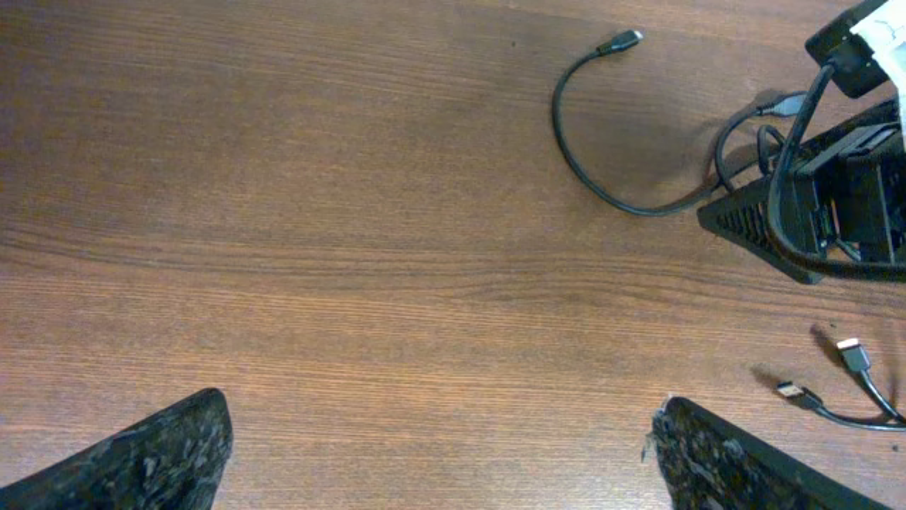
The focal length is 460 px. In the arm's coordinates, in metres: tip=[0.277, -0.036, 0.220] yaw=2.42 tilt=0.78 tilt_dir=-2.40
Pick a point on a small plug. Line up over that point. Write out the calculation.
Small plug: pixel (630, 37)
Going straight down, the gripper lands at: (413, 410)
Gap right in the picture ≈ 0.189 m
Gap up in the picture ≈ 0.334 m
Picture right, in the arm's axes = (cos(yaw), sin(yaw)) = (cos(2.42), sin(2.42)) = (-0.751, 0.661)
Picture up, in the arm's axes = (-sin(yaw), cos(yaw)) = (-0.661, -0.751)
Move = gap right * picture right + gap up * picture up = 0.189 * (-0.751, 0.661) + 0.334 * (-0.661, -0.751) = (-0.363, -0.126) m
Target = tip + move = (0.277, -0.036) + (-0.363, -0.126) = (-0.086, -0.162) m
Length of the move = sqrt((-0.363)^2 + (-0.126)^2) = 0.384 m
Lined up before moving (within 0.02 m)? 0.384 >= 0.02, so no
